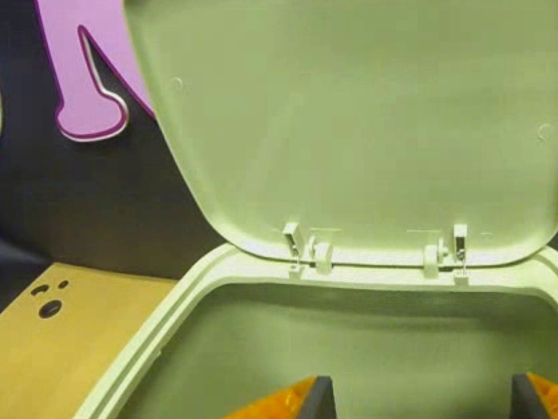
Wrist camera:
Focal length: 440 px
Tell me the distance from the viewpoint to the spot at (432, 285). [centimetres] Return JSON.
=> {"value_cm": 20.1}
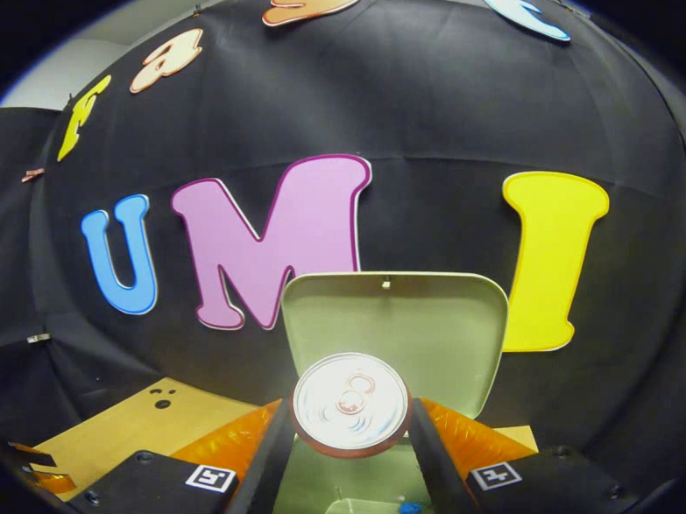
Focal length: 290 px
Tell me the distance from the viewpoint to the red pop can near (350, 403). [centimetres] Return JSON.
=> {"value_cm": 10.8}
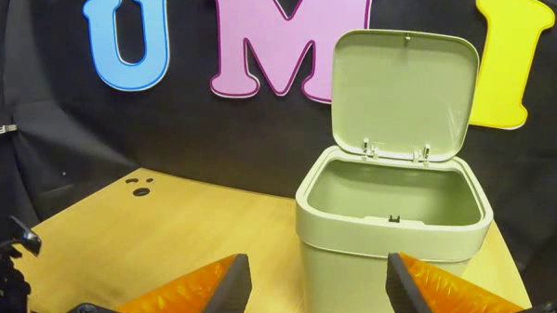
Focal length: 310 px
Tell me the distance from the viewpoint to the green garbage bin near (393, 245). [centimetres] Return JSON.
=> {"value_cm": 23.6}
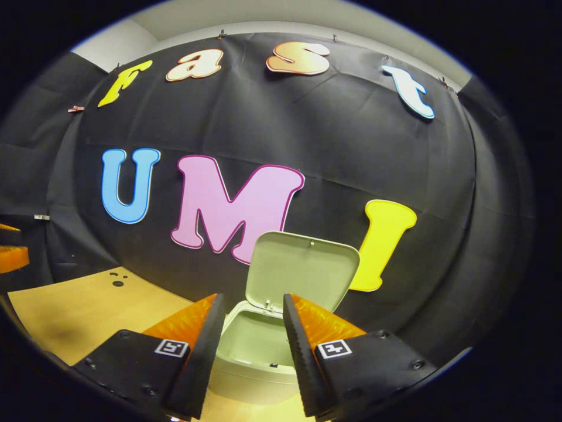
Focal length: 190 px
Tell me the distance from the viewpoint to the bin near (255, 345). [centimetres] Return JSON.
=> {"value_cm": 34.8}
